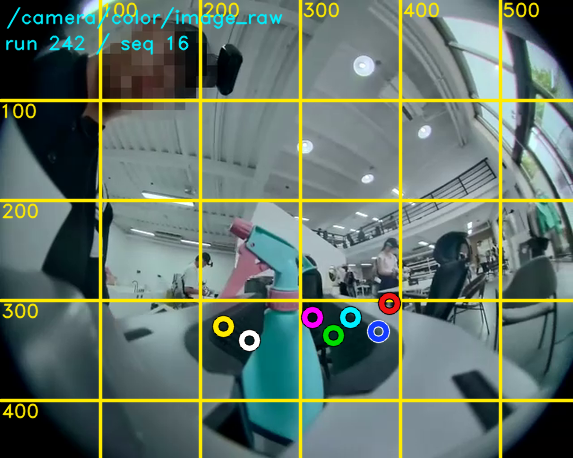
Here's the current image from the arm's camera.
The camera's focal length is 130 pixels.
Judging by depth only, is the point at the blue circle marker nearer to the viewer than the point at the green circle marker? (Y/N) Y
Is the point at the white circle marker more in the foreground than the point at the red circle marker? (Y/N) Y
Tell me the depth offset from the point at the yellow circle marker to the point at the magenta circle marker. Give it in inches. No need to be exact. Estimated 40 inches.
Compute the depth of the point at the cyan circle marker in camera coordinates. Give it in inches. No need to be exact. Roughly 2 inches.
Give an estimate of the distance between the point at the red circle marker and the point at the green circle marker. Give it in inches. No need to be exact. The distance is about 86 inches.
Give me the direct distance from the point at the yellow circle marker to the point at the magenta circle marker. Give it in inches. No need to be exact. approx 51 inches
